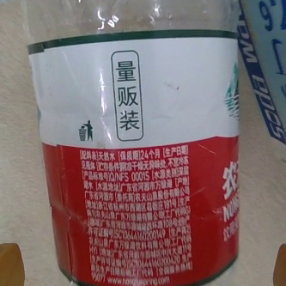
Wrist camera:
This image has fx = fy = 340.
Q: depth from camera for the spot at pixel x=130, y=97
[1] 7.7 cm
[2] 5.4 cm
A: [1]
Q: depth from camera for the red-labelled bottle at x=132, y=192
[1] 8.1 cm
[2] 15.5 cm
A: [1]
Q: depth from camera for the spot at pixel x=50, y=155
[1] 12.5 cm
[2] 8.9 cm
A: [2]
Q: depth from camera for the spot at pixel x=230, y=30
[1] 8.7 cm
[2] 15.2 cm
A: [1]
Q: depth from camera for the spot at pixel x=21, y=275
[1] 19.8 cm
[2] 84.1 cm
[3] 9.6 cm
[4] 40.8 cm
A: [3]
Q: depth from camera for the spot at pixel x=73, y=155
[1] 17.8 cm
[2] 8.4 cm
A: [2]
